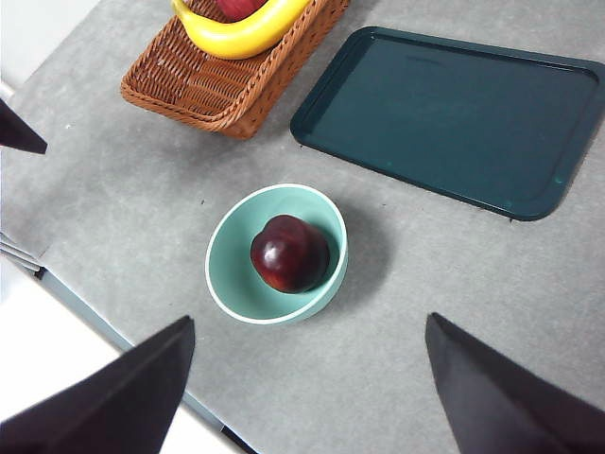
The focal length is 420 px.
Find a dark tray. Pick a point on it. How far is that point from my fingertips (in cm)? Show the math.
Where the fingertips would meet: pixel (313, 328), depth ≈ 12.3 cm
Dark tray: pixel (486, 127), depth ≈ 37.8 cm
Ahead = object depth − fingertip depth = 37.8 − 12.3 = 25.5 cm
Right of the fingertips ≈ 15.5 cm
Down from the fingertips ≈ -11.7 cm
Total distance = √(ahead² + right² + down²) = √(25.5² + 15.5² + (-11.7)²) = 32.1 cm
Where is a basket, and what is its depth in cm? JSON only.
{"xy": [206, 92], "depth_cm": 52.8}
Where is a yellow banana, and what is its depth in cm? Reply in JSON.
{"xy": [240, 40], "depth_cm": 48.8}
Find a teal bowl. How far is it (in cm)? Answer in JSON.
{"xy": [238, 288], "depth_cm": 35.8}
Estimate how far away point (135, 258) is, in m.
0.455
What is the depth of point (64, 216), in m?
0.524
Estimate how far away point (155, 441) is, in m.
0.099
